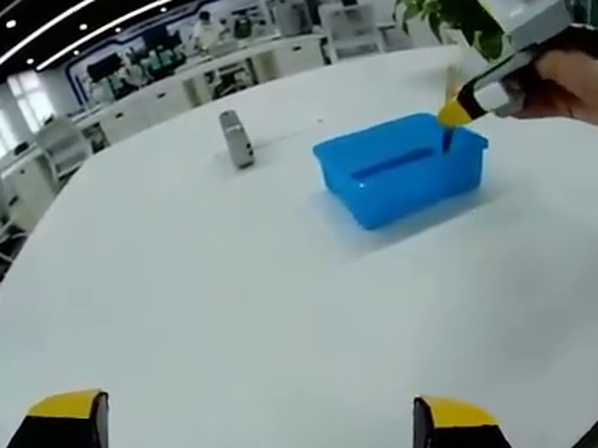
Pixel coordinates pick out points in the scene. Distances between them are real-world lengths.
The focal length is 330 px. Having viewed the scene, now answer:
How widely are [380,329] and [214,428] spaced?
13.6 centimetres

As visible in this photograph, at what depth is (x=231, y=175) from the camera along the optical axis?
49.1cm

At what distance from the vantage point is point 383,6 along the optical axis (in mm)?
2823

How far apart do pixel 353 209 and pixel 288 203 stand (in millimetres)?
97

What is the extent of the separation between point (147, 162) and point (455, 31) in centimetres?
78.3

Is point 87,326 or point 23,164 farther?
point 23,164

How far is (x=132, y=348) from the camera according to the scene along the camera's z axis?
0.253 meters

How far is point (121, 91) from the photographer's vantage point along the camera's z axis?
4.531m

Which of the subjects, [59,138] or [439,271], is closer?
[439,271]

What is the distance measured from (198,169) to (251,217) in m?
0.223

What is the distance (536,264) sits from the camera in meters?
0.225

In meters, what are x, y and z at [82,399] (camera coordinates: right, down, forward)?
(-0.071, 0.058, 0.079)

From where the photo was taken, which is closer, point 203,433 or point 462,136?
point 203,433

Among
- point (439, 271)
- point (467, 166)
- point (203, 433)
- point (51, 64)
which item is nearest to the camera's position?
point (203, 433)

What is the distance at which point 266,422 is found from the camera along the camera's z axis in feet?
0.597

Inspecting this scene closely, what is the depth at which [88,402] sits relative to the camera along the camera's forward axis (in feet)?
0.258

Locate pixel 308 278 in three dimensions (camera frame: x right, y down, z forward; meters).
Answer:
(0.008, 0.047, 0.280)

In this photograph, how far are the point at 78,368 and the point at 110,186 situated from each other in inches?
19.28

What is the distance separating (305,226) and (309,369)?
0.166m

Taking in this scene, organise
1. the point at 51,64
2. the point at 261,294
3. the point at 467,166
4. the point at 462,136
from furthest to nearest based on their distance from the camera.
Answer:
the point at 51,64 > the point at 462,136 > the point at 467,166 > the point at 261,294

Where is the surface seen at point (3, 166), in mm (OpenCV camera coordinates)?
(-4509, -988, 3444)

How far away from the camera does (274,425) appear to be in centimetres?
17.9

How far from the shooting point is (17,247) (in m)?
1.477
